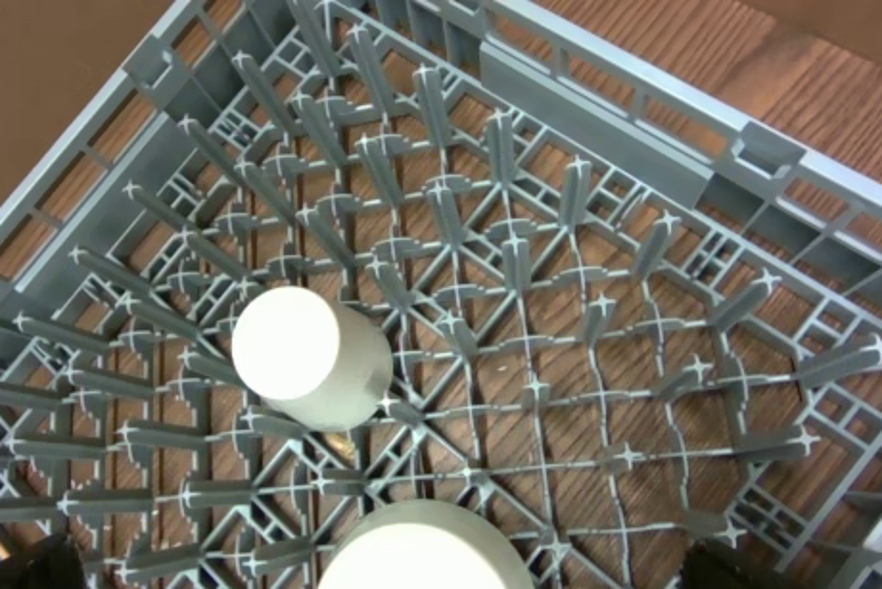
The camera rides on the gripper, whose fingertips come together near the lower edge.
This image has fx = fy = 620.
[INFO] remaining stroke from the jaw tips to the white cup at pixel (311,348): 8 in
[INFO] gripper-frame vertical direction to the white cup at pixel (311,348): down
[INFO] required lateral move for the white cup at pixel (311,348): left
